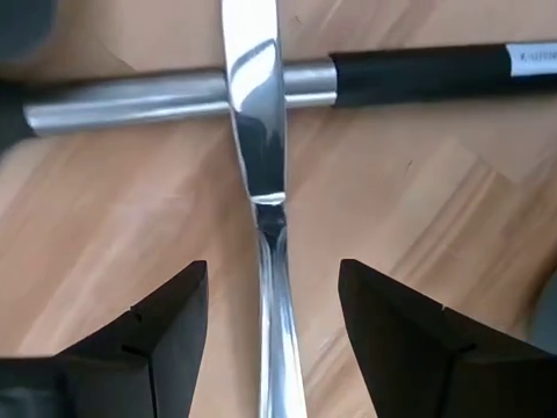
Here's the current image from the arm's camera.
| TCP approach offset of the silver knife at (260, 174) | 3.1 cm |
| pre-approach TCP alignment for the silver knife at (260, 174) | left 0.5 cm and up 2.1 cm |
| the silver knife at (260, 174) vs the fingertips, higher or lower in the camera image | higher |
